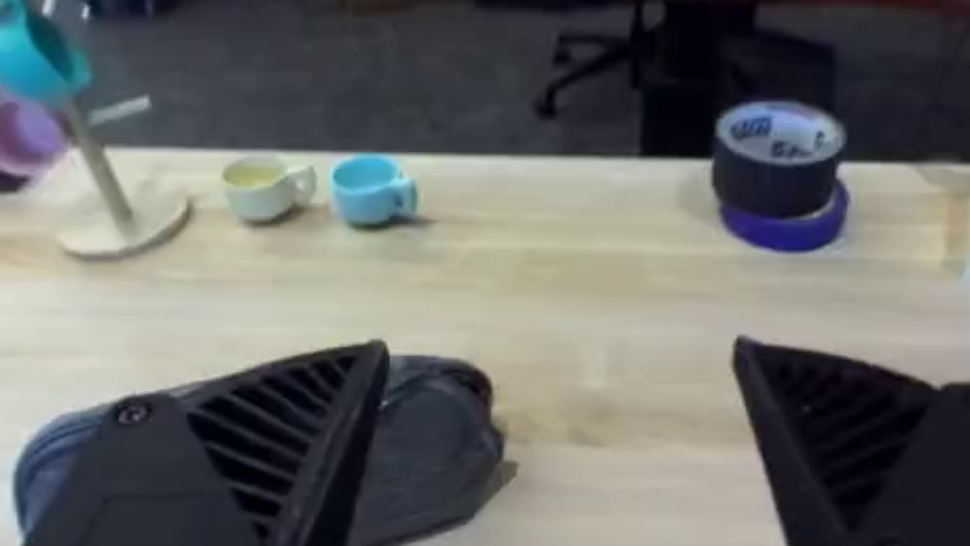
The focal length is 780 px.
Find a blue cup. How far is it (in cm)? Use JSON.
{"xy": [375, 191], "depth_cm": 59.1}
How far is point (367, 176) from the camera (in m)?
0.63
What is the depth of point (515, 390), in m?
0.49
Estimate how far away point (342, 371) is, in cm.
16.7
